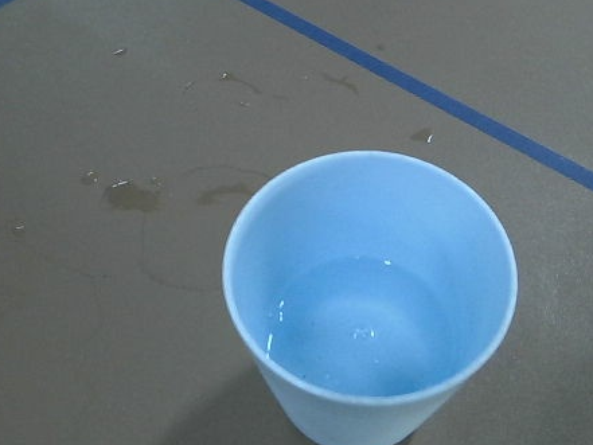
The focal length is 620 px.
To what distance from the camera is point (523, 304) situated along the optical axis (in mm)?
247

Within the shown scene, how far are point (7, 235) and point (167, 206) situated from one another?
6.8 cm

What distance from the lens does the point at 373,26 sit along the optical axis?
0.345 m

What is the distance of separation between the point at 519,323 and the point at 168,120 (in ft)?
0.617

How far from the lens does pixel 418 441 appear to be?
218 mm

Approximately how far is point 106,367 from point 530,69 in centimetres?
25.2

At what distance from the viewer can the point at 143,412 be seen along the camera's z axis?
0.747 feet

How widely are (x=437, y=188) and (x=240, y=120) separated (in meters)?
0.149

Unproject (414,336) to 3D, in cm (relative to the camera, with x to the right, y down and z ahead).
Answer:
(4.3, 4.1, 22.3)

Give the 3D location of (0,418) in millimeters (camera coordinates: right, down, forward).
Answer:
(-106, 70, 228)

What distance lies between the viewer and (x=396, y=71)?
324 millimetres

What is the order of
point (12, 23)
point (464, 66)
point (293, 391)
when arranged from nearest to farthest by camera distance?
point (293, 391)
point (464, 66)
point (12, 23)

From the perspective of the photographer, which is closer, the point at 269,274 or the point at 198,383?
the point at 269,274

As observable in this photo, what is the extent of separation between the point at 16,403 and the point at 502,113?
0.249 meters

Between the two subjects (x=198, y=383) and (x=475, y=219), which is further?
(x=198, y=383)

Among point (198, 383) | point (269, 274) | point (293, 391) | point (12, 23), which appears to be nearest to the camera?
point (293, 391)

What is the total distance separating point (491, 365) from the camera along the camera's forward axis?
0.233m

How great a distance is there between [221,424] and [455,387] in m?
0.102

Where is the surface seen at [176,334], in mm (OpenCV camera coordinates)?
(-46, 43, 244)

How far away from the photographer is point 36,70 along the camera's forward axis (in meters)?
0.330

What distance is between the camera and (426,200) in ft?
0.614

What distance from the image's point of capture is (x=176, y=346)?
9.50 inches

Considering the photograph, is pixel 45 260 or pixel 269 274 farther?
pixel 45 260
